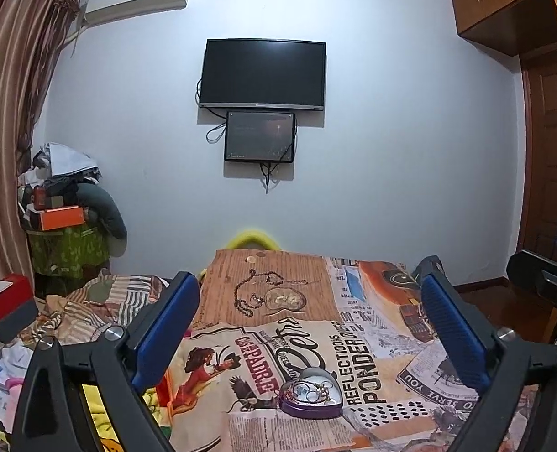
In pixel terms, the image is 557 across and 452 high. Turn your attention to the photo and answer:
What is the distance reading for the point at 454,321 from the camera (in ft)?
0.278

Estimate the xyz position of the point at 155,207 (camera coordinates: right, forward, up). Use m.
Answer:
(-0.783, 1.666, 0.100)

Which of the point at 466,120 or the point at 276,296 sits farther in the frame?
the point at 466,120

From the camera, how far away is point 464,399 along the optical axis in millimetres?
344

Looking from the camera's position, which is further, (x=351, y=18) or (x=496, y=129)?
(x=496, y=129)

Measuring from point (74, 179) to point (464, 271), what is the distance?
9.116 ft

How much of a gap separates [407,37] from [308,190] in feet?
4.224

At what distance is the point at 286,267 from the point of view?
100.3 centimetres

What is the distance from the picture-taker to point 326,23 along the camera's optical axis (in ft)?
4.704

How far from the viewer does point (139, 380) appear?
0.235ft

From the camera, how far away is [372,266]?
1.027m

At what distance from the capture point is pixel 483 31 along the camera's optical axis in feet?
4.028

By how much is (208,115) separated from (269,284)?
1.139 metres

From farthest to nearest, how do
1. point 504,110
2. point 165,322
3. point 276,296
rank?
point 504,110, point 276,296, point 165,322

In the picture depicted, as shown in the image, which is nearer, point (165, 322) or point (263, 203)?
point (165, 322)

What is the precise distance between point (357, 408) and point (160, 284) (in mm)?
956

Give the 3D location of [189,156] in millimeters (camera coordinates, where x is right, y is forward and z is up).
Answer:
(-546, 1607, 410)

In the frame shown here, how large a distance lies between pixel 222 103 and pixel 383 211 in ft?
3.918

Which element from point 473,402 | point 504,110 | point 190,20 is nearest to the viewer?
point 473,402

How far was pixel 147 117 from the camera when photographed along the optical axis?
154.6 cm

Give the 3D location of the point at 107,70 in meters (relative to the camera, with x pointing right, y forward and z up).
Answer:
(-1.237, 1.462, 1.024)

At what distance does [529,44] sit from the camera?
1114mm

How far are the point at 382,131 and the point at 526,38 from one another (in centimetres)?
144.8
